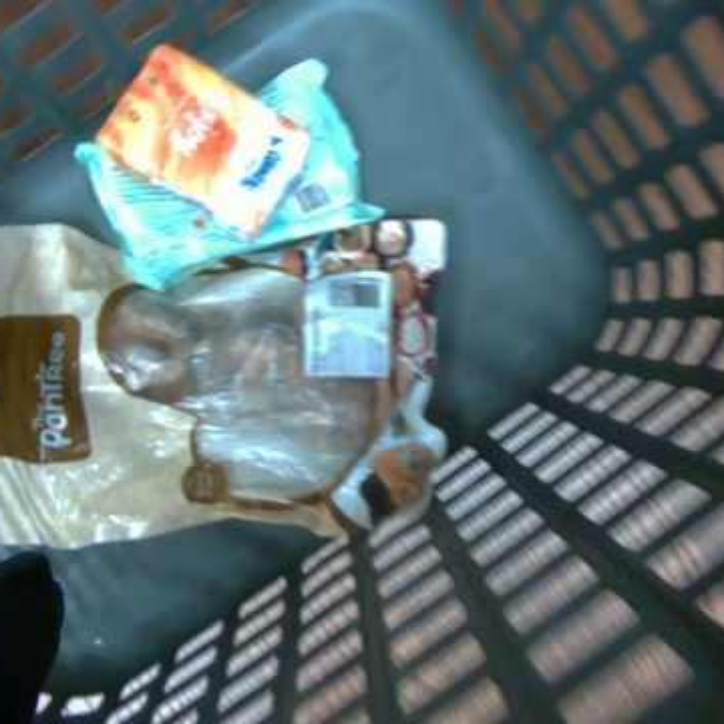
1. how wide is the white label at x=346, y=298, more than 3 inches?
no
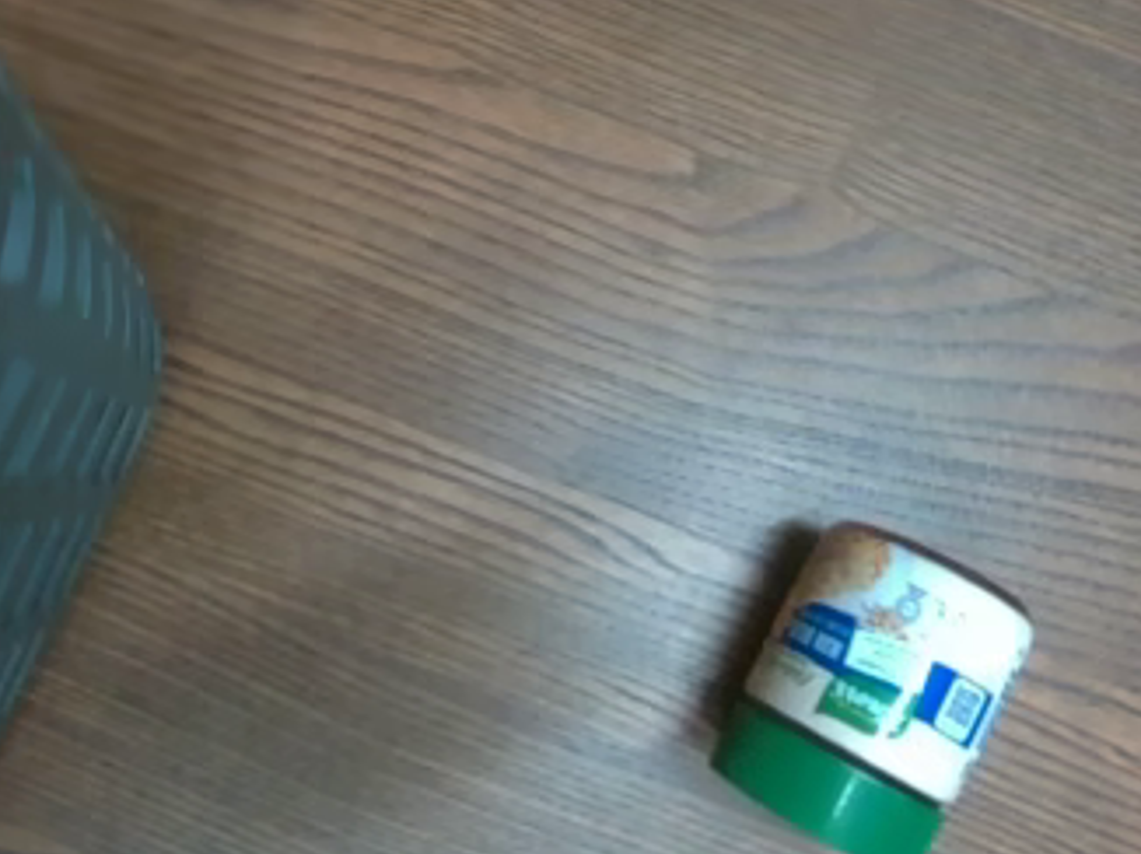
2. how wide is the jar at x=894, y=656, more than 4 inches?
no
